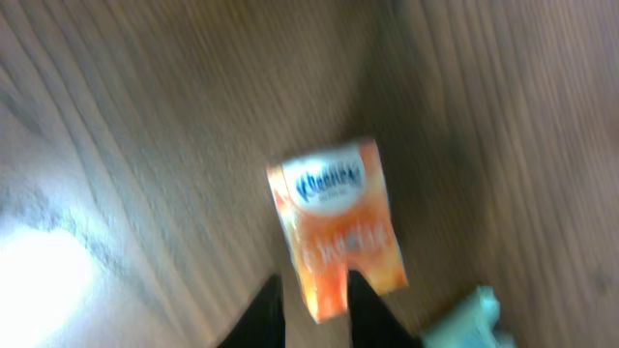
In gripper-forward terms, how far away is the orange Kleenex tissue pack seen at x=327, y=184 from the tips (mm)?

51

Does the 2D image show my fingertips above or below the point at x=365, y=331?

above

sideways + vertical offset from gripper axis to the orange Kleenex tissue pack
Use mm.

right by 9; up by 10

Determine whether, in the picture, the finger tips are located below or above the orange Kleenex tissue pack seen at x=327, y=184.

below

